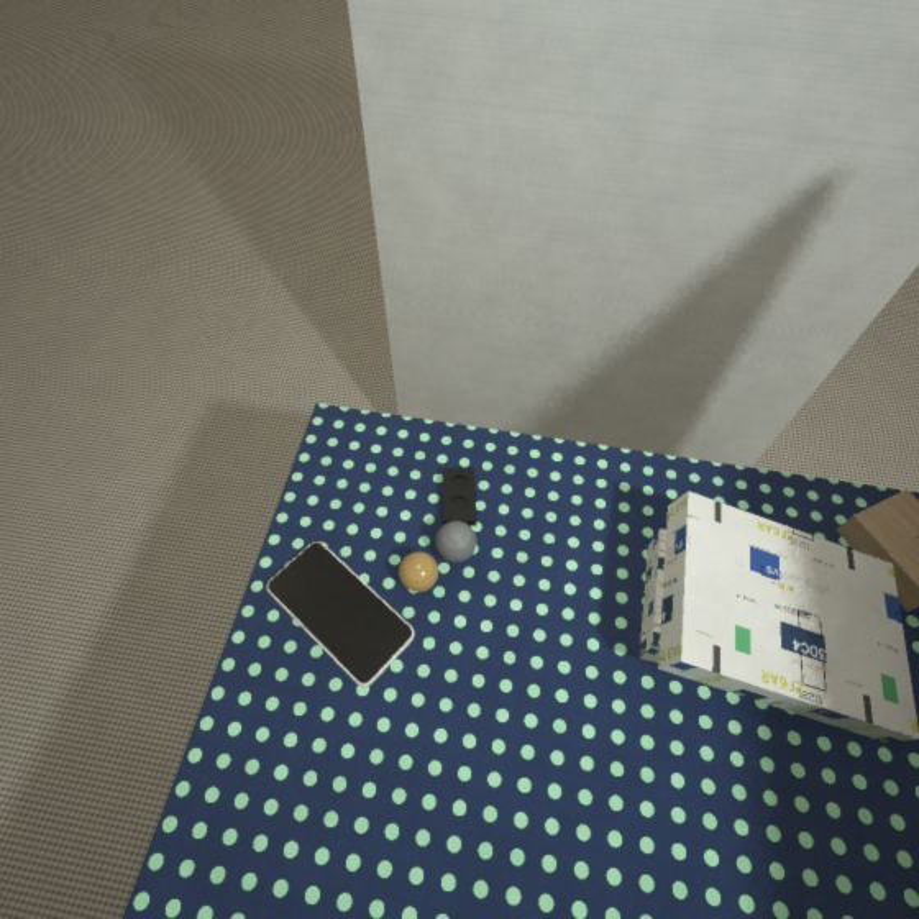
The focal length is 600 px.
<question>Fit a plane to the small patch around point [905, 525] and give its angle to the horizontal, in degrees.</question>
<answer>0</answer>
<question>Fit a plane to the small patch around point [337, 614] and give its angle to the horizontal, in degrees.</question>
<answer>0</answer>
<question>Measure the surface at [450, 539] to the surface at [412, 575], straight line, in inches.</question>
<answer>2.1</answer>
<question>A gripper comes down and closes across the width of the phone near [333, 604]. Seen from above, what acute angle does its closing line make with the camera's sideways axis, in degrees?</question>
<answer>49</answer>
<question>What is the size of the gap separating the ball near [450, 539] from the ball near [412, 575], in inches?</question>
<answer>0.4</answer>
